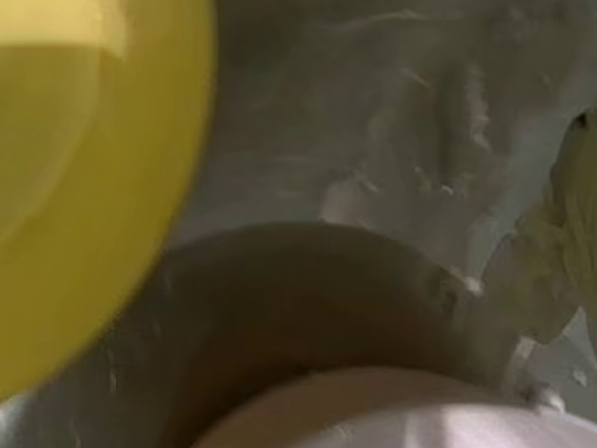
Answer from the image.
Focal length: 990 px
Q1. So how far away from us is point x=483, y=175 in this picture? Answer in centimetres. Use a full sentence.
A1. In camera coordinates, point x=483, y=175 has a depth of 22.0 centimeters.

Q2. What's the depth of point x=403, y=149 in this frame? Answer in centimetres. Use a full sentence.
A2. The distance between the lens and point x=403, y=149 is 21.3 centimeters.

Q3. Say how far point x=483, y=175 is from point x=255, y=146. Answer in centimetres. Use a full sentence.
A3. Point x=483, y=175 and point x=255, y=146 sit about 5.1 centimeters from each other.

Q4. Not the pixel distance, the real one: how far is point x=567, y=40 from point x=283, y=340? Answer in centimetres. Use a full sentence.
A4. Measured point to point, point x=567, y=40 and point x=283, y=340 are 8.8 centimeters apart.

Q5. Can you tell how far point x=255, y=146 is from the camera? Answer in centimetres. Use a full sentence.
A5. In this image, the depth of point x=255, y=146 is roughly 20.3 centimeters.

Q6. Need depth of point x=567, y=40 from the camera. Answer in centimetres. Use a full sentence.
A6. From the viewpoint of this photo, point x=567, y=40 is 22.0 centimeters away.

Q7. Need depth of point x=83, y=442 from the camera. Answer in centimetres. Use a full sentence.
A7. Looking through the camera, point x=83, y=442 is about 20.6 centimeters away.

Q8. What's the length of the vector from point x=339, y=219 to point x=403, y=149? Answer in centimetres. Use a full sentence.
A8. The distance from point x=339, y=219 to point x=403, y=149 is 2.0 centimeters.

